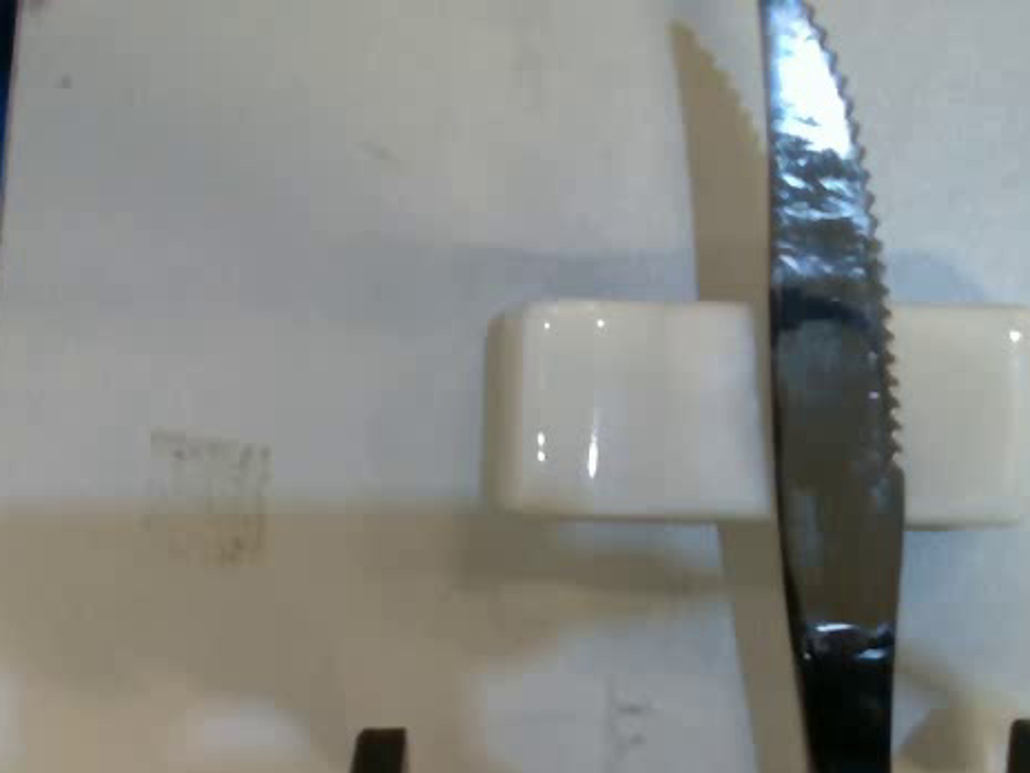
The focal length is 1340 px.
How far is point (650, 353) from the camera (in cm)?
19.7
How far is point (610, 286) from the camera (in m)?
0.21
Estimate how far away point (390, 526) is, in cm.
21.4
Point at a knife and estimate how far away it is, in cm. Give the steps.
Pixel: (831, 446)
Edge pixels: (775, 488), (903, 478)
Span in the image = sqrt((903 - 775)^2 + (488 - 478)^2) = 128 px
Actual span: about 1.8 cm
Distance from the camera = focal length * actual span / span in the image = 1340 * 1.8 / 128 = 18.8 cm
